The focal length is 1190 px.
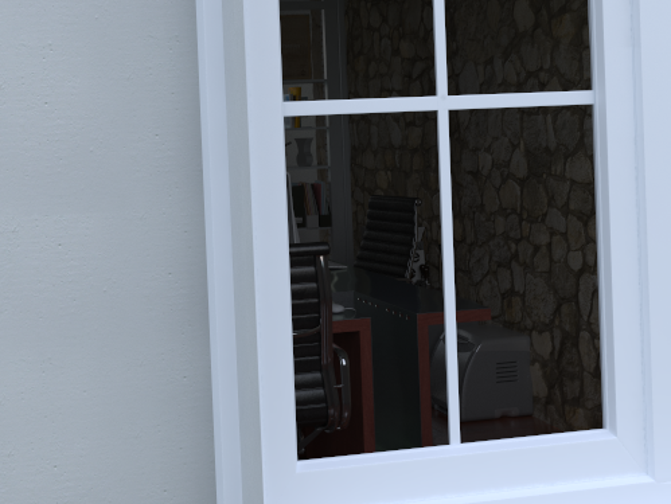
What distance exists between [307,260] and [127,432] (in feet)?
5.84

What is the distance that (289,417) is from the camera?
187 cm

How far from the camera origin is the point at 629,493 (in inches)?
80.9

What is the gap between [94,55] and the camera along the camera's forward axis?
184 centimetres

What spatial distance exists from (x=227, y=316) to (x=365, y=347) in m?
2.24

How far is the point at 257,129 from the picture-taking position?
181 centimetres

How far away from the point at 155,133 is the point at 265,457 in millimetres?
536

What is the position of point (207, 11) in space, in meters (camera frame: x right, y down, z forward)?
(-0.19, -0.36, 1.76)

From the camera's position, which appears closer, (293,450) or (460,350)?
(293,450)

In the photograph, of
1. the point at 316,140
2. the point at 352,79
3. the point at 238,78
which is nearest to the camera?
the point at 238,78

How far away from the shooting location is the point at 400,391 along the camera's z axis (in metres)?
4.26

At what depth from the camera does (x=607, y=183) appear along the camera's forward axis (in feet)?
6.60

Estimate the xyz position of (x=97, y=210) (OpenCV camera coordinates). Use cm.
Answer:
(-38, -7, 186)

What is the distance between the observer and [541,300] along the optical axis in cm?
551

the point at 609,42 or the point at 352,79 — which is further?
the point at 352,79

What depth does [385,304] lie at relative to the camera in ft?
14.2

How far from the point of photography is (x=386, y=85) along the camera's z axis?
23.3 feet

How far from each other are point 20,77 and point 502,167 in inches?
164

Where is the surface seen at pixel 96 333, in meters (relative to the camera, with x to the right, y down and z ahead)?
(-0.38, 0.13, 1.88)

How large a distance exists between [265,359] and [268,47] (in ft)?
1.57

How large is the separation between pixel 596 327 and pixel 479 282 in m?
1.08

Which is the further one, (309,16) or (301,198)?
(309,16)

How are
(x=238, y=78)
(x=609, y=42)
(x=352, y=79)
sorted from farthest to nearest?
(x=352, y=79) > (x=609, y=42) > (x=238, y=78)
